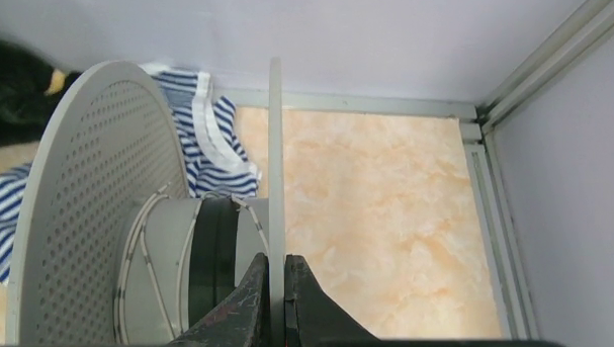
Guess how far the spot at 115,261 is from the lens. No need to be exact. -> 159 millimetres
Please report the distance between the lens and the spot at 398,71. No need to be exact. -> 514 millimetres
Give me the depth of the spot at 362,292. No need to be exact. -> 428 millimetres
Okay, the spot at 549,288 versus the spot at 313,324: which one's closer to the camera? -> the spot at 313,324
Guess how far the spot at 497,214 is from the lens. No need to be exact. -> 519 millimetres
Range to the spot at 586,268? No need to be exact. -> 448 millimetres
